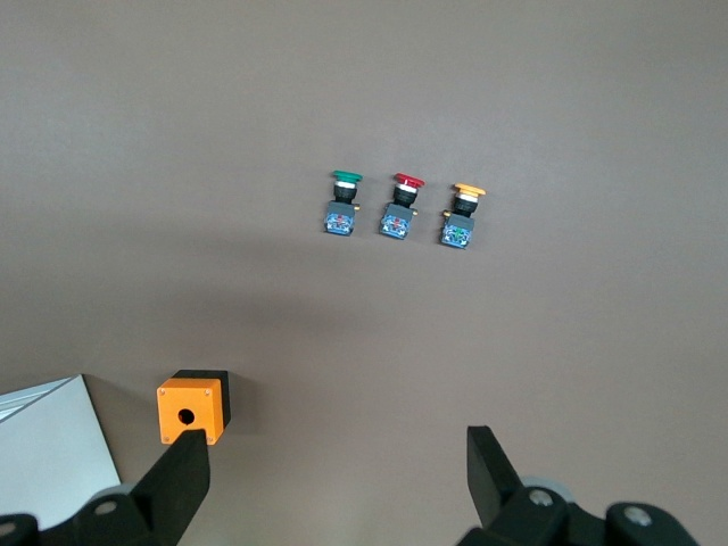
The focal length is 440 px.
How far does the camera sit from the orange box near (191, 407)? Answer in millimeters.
~563 mm
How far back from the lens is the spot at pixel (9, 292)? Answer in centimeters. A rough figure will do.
~61 cm
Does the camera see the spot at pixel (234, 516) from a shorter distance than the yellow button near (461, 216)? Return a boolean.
false
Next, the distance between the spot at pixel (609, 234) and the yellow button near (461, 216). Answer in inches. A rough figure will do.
~8 in
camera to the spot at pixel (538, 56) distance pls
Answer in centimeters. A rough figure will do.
~54 cm
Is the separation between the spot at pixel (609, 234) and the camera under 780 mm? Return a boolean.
true
